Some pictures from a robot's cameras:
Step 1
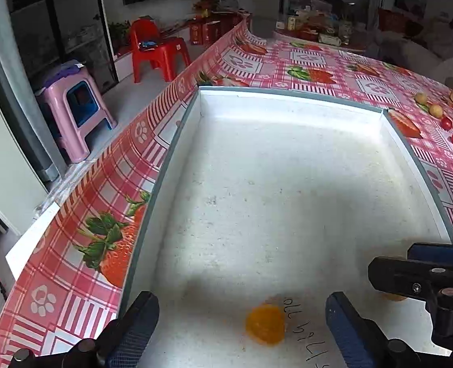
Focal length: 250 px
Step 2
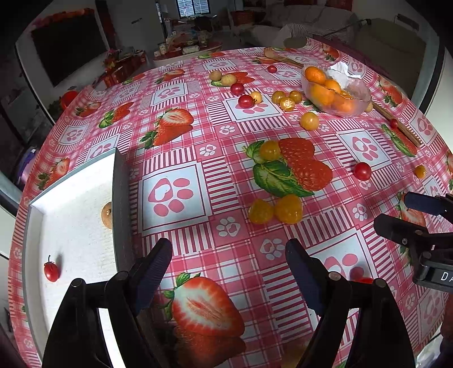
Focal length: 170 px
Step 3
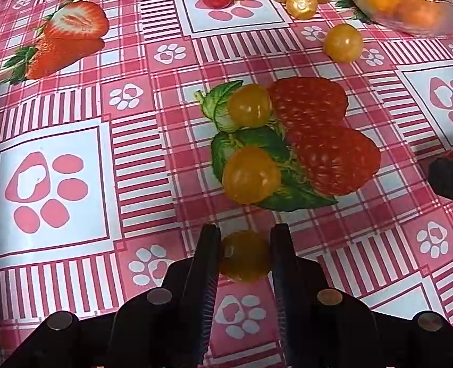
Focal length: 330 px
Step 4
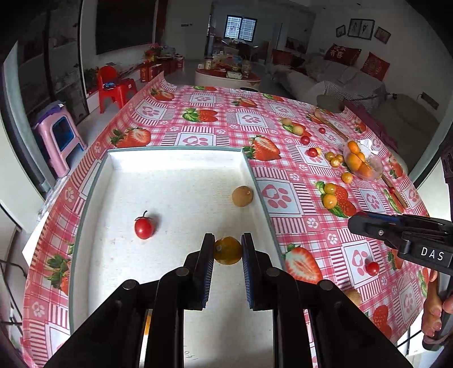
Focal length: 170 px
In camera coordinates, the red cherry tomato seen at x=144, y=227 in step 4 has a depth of 16.5 cm.
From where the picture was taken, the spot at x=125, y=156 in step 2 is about 20.7 cm away.
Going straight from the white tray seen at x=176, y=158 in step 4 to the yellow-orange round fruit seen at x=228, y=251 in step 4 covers 17.9 cm.
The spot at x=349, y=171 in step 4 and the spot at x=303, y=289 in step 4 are 39.0 cm apart.
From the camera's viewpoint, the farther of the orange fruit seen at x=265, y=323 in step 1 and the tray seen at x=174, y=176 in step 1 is the tray.
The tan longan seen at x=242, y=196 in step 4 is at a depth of 21.5 cm.
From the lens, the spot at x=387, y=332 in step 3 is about 6.5 cm away.
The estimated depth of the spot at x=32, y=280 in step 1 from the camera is 9.8 cm.
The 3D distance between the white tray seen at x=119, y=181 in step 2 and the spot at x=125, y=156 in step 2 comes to 7.7 cm.
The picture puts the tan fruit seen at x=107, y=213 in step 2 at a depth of 13.0 cm.
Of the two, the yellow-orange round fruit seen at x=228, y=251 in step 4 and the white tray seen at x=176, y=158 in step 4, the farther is the white tray.
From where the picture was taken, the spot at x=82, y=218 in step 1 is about 14.4 cm away.
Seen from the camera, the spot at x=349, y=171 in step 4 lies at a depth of 34.3 cm.
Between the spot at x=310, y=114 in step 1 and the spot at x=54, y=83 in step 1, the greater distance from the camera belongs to the spot at x=54, y=83 in step 1.
